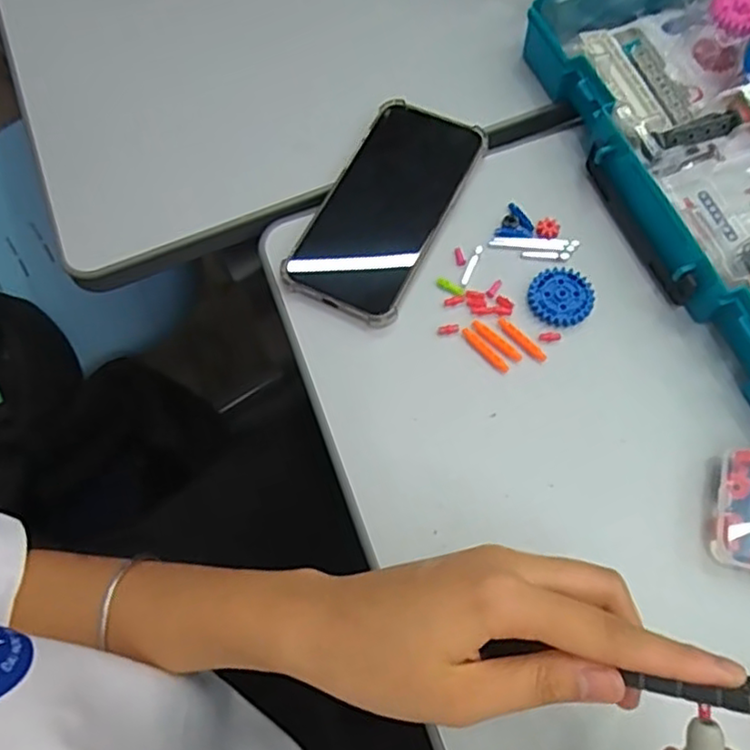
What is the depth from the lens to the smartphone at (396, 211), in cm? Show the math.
Edge pixels: (435, 113), (330, 305)
True size across the view: about 14.8 cm
Apparent size = sqrt((435 - 330)^2 + (305 - 113)^2) = 219 px
Focal length: about 650 px
Distance = focal length * true size / apparent size = 650 * 14.8 / 219 = 43.9 cm
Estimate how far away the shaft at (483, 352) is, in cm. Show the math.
Edge pixels: (461, 329), (507, 371)
True size across the view: about 3.8 cm
Apparent size = sqrt((507 - 461)^2 + (371 - 329)^2) = 62 px
Distance = focal length * true size / apparent size = 650 * 3.8 / 62 = 39.8 cm
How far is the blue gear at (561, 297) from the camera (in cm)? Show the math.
Edge pixels: (526, 297), (595, 297)
True size across the view: about 4.3 cm
Apparent size = 595 - 526 = 69 px
Distance = focal length * true size / apparent size = 650 * 4.3 / 69 = 40.5 cm
